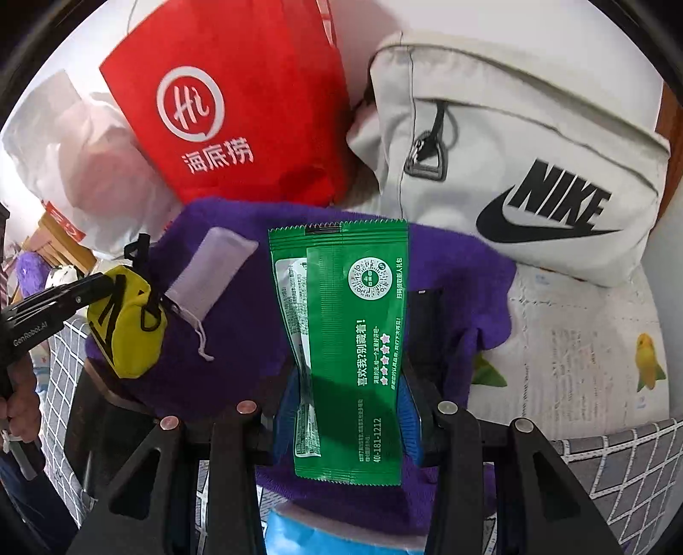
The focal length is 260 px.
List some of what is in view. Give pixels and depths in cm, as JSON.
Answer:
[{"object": "green foil sachet", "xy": [346, 350], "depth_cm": 9.8}, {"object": "purple fleece cloth", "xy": [238, 341], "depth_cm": 20.2}]

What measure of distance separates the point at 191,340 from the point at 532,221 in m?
0.302

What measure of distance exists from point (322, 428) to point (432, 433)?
57 millimetres

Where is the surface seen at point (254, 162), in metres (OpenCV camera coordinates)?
(-0.088, -0.122, 0.219)

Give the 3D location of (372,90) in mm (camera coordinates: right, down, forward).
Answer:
(28, -210, 218)

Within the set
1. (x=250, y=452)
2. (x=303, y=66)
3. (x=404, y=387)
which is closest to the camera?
(x=250, y=452)

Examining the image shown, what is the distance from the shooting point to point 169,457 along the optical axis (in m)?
0.047

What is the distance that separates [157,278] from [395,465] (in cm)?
29.1

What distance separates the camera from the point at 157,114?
0.170m

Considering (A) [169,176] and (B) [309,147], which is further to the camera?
(A) [169,176]

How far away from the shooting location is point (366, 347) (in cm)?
9.7

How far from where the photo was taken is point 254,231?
0.835 ft

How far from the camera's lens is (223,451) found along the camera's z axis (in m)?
0.054

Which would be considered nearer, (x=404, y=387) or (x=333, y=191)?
(x=404, y=387)

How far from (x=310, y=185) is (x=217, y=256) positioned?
12.0 centimetres

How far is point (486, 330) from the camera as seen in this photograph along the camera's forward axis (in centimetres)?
14.8

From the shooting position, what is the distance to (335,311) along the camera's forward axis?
97 millimetres

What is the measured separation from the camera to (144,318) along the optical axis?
5.41 inches
